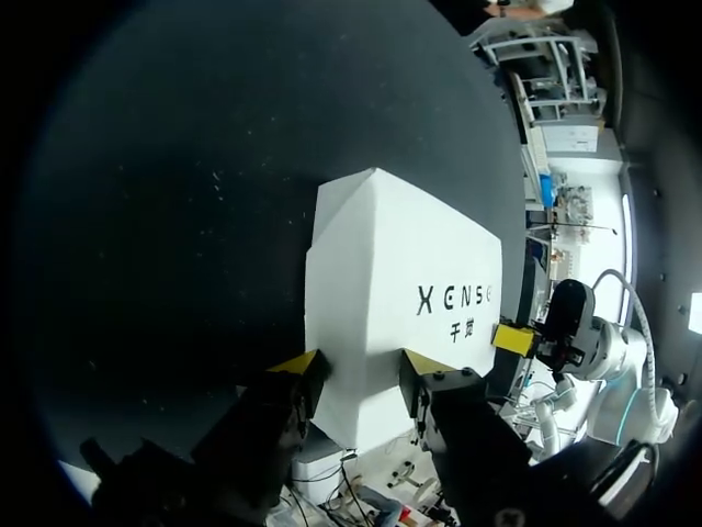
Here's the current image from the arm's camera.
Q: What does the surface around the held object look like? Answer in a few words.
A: Dark, smooth and flat
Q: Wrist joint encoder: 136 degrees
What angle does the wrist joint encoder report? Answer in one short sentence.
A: The wrist joint encoder reports 136 degrees.
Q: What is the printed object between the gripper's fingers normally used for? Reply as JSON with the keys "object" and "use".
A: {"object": "box", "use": "holding or packaging items"}
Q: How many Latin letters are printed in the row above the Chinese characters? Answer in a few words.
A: Five letters
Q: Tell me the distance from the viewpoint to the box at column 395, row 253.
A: 104 mm.
